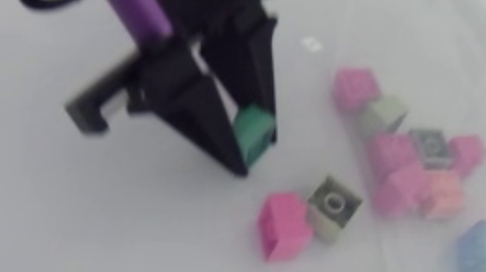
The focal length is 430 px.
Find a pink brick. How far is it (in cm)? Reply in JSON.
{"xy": [282, 226], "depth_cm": 24.0}
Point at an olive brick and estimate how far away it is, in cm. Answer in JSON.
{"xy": [336, 205], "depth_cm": 26.5}
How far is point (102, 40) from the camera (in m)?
0.359
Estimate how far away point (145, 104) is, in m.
0.216
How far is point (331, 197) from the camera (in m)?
0.264
